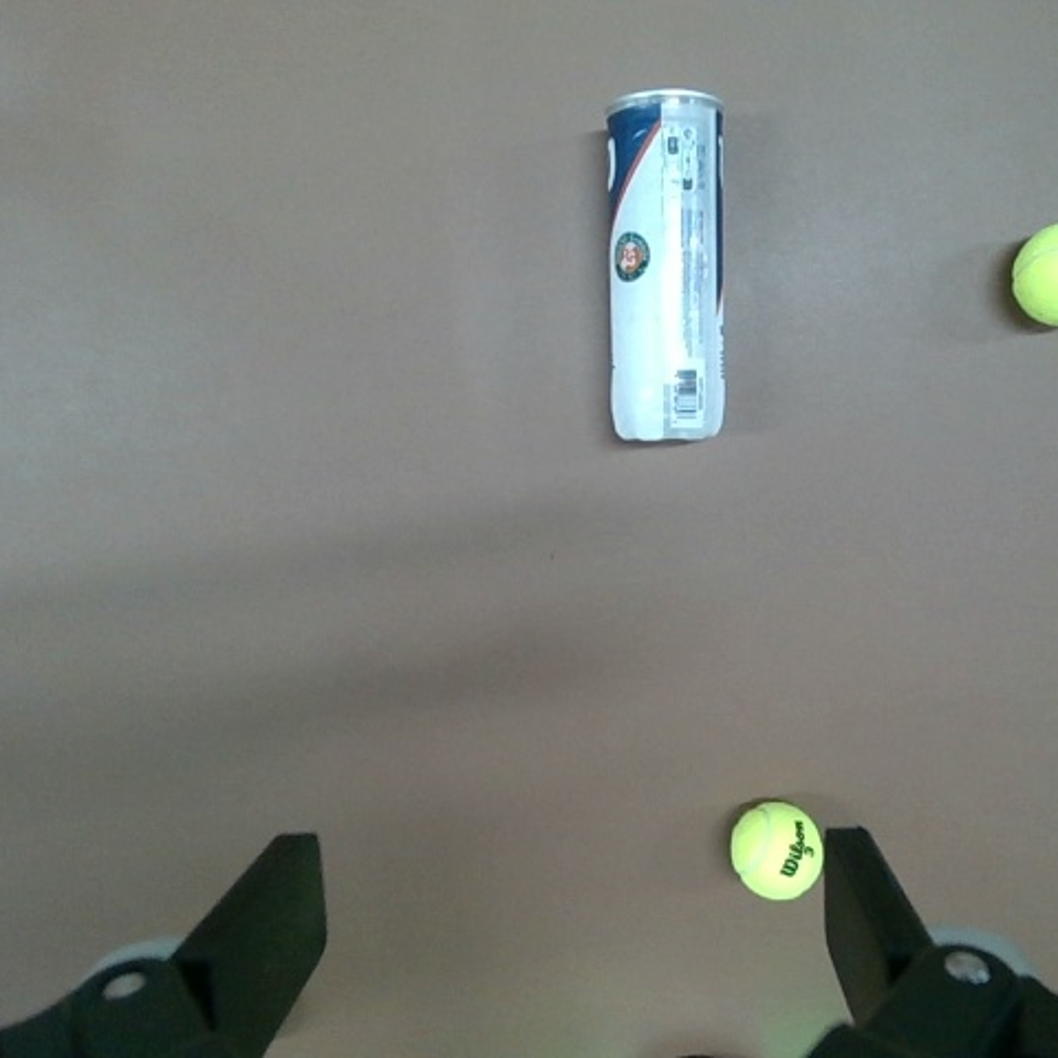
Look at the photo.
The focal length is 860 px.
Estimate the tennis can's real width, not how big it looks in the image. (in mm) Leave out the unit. 72
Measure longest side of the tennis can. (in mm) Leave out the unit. 208
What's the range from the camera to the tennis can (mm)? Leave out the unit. 525
